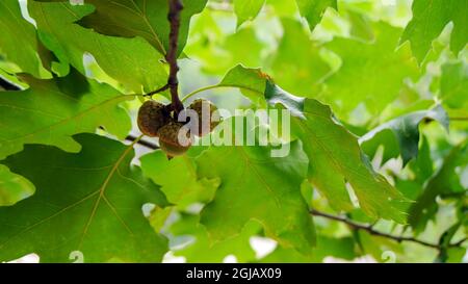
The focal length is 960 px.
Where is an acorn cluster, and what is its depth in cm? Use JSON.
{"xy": [174, 128], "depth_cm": 44.5}
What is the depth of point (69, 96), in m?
0.467
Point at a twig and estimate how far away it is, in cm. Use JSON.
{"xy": [377, 232], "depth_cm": 64.2}
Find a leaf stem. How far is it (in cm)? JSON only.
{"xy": [215, 86], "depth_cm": 45.7}
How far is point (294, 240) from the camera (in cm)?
51.4
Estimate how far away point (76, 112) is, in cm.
47.3
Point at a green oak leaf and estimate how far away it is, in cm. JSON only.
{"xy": [327, 149], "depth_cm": 44.7}
